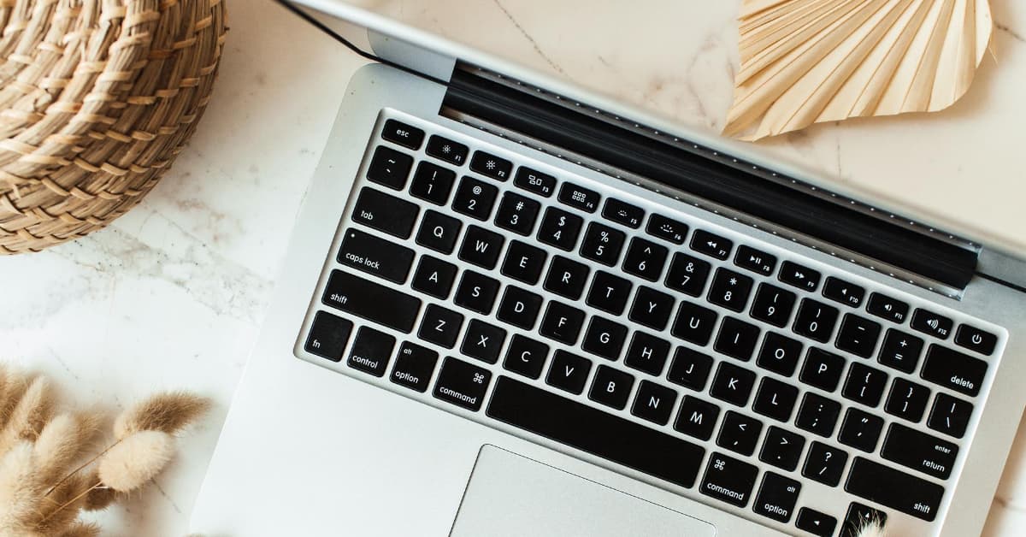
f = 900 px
The bigger of the two, the black key located at (596, 433) or the dried bunny tail grass located at (161, 414), is the black key.
For the dried bunny tail grass located at (161, 414), the width is 1.8 cm.
